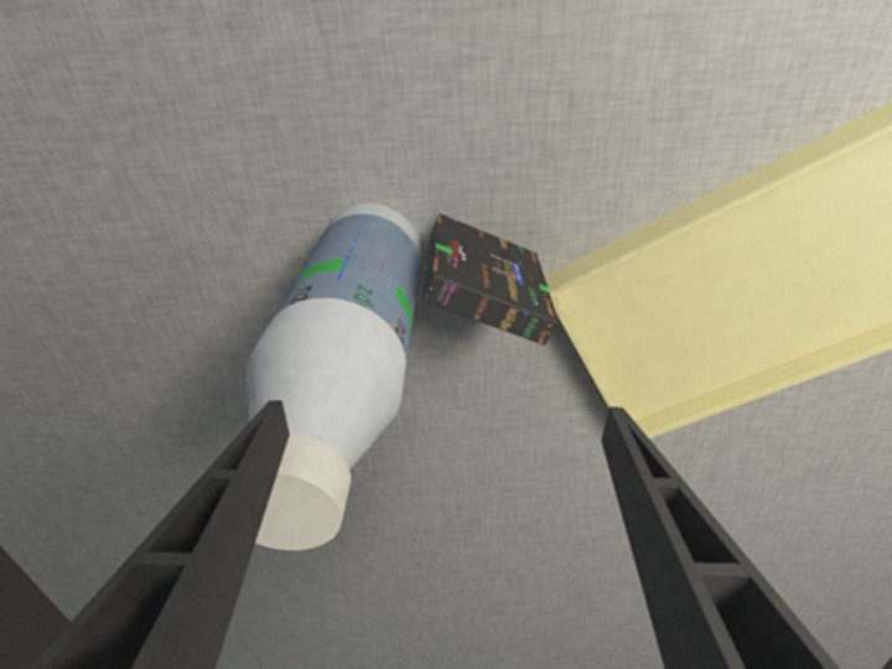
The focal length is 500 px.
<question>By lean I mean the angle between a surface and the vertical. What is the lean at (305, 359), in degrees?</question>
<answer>22</answer>
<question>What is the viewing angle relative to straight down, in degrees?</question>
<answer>33</answer>
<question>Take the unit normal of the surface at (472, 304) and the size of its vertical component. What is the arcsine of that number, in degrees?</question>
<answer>90</answer>
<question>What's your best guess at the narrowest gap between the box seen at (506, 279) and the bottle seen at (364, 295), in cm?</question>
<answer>0.6</answer>
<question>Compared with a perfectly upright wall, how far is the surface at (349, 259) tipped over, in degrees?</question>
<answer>0</answer>
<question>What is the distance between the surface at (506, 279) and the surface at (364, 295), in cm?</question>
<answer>6.8</answer>
